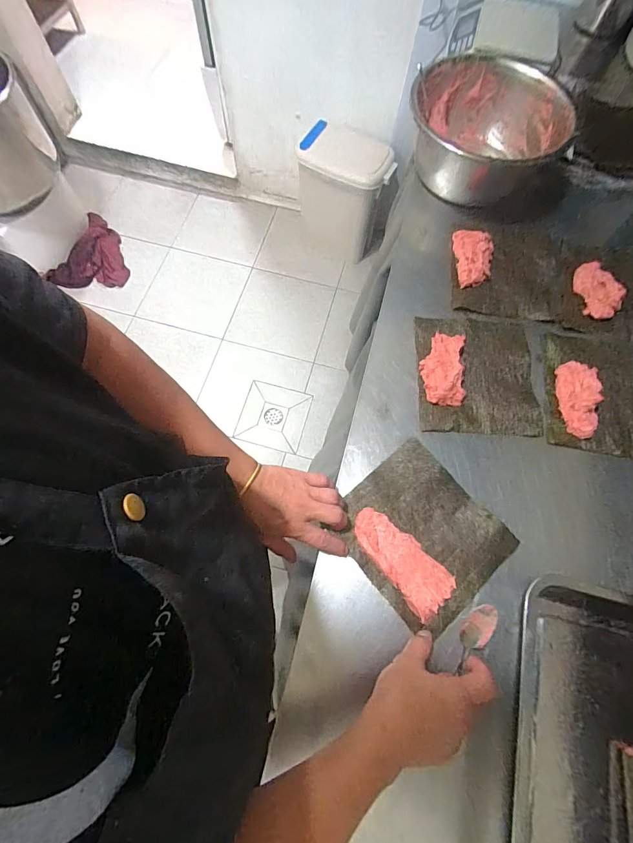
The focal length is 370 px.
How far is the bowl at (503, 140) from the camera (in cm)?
69.9
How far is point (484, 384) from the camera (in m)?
0.56
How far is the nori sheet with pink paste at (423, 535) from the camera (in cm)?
48.9
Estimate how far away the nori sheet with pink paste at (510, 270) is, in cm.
64.6
